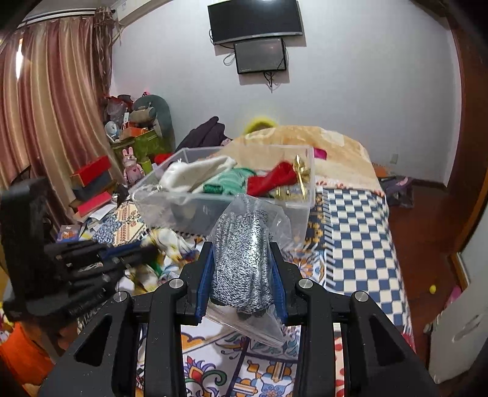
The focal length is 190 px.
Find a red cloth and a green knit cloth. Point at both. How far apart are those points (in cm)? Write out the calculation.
Red cloth: pixel (282, 175), depth ≈ 21.0 cm
Green knit cloth: pixel (229, 182), depth ≈ 23.2 cm
Gap across the image ≈ 6.1 cm
Depth gap = 23.2 − 21.0 = 2.2 cm
Distance = √(gap across the image² + depth gap²) = √(6.1² + 2.2²) = 6.5 cm
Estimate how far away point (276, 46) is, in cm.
104.5
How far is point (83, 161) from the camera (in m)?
1.33
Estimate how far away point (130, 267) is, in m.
0.14
